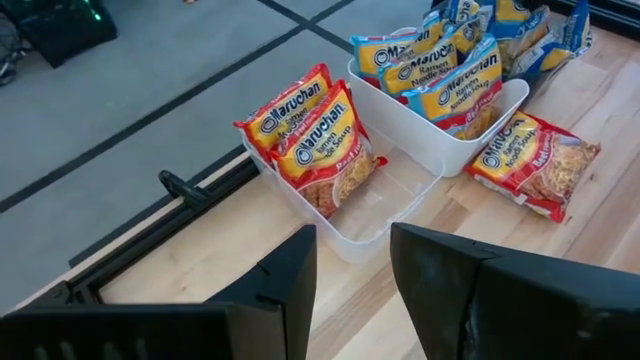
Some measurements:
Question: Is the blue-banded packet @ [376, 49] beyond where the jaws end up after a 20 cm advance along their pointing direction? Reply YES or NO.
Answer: YES

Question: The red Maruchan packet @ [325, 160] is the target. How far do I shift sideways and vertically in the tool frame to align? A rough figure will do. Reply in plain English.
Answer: To center the red Maruchan packet @ [325, 160] on the tool axis, the gripper moves 1 cm to the left and 4 cm down.

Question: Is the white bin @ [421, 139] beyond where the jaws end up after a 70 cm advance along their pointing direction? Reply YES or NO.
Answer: NO

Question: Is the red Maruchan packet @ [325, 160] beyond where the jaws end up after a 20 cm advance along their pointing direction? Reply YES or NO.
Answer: YES

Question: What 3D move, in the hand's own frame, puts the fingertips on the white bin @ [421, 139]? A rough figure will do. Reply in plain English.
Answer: Using the gripper's own axes, the move from the fingertips to the white bin @ [421, 139] is 11 cm to the right, 3 cm down and 29 cm forward.

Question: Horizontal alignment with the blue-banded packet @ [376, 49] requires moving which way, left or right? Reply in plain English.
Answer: In this image, the blue-banded packet @ [376, 49] sits on the gripper's right.

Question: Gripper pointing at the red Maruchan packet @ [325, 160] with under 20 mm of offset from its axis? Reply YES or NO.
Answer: NO

